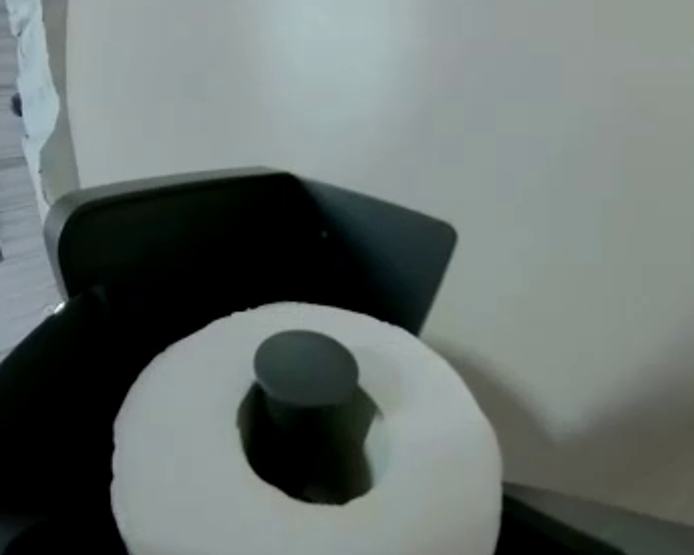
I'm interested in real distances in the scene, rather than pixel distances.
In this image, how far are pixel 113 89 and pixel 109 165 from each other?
75 mm

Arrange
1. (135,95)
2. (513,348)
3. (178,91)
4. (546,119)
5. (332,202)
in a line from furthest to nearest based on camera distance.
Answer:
(135,95)
(178,91)
(332,202)
(513,348)
(546,119)

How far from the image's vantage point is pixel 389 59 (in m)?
0.103

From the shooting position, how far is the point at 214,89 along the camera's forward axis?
14.7cm

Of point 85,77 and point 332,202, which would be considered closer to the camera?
point 332,202

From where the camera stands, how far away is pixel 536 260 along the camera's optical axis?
10.1 centimetres

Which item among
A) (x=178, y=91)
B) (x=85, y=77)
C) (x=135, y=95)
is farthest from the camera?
(x=85, y=77)

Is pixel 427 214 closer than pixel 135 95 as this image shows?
Yes

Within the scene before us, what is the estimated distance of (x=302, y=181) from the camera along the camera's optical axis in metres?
0.138

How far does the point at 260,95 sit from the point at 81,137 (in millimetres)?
299

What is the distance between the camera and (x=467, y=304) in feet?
0.388

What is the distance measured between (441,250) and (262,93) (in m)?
0.109

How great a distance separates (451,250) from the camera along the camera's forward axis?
116 mm

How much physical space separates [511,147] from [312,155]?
0.079 m

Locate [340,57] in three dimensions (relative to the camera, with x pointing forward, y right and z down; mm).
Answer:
(111, 0, -88)

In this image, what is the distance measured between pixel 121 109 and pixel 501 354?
31.2cm

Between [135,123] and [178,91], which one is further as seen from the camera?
[135,123]

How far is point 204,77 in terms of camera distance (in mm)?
148

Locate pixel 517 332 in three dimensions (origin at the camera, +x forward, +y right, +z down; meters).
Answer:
(0.111, 0.067, 0.020)

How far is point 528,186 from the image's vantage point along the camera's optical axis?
9.5 centimetres

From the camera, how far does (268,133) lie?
5.51 inches

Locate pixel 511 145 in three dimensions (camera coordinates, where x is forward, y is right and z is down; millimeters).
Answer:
(94, 54, -44)

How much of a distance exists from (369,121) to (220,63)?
3.69 inches
